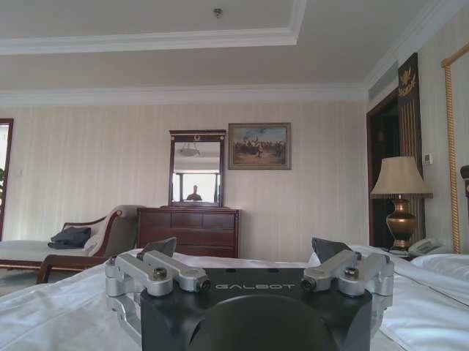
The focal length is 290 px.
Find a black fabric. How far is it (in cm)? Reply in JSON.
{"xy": [72, 238], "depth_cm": 321.2}
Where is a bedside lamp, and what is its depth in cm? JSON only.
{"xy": [399, 183], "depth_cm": 215.3}
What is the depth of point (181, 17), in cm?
259.8
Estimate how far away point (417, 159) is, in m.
2.40
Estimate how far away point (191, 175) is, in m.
3.70
